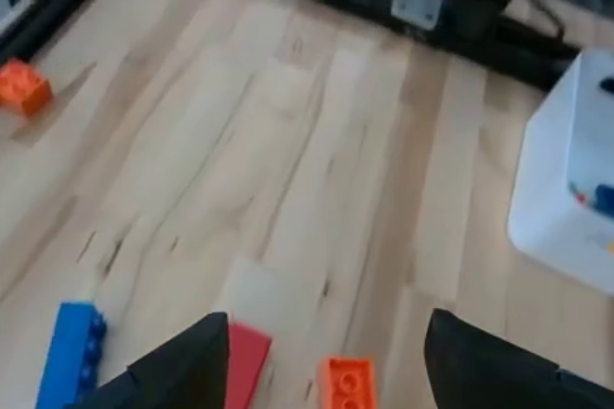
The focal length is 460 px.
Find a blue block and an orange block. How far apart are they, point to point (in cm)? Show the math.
Blue block: at (80, 328), depth ≈ 26.8 cm
Orange block: at (349, 401), depth ≈ 29.2 cm
Difference across the image ≈ 17.1 cm
Depth difference = 29.2 - 26.8 = 2.4 cm
Straight-line distance = √(difference across the image² + depth difference²) = √(17.1² + 2.4²) = 17.3 cm
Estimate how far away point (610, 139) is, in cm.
46.7
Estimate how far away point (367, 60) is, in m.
0.471
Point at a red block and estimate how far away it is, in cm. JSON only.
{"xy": [248, 342], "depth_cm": 28.7}
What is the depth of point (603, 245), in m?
0.347
